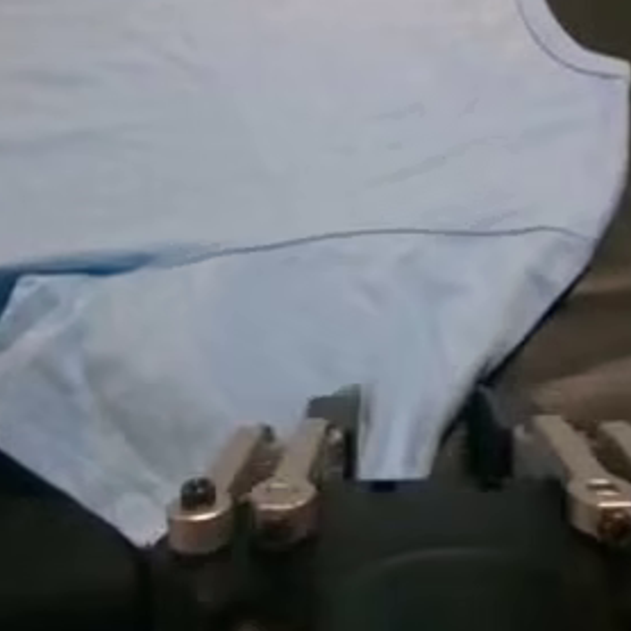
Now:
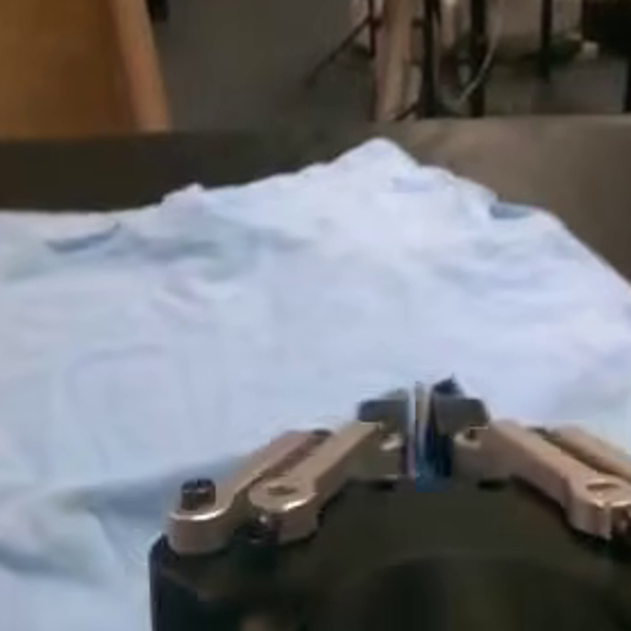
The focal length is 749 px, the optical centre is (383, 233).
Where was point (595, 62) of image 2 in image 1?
out of view
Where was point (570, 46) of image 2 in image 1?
out of view
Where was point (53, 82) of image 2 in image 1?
out of view
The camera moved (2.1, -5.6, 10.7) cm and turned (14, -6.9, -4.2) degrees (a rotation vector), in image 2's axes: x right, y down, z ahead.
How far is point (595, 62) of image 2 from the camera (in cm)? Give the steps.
In image 1: out of view, so can't triangulate
Estimated depth ≈ 346.2 cm
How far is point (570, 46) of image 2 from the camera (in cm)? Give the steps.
In image 1: out of view, so can't triangulate
Estimated depth ≈ 364.5 cm
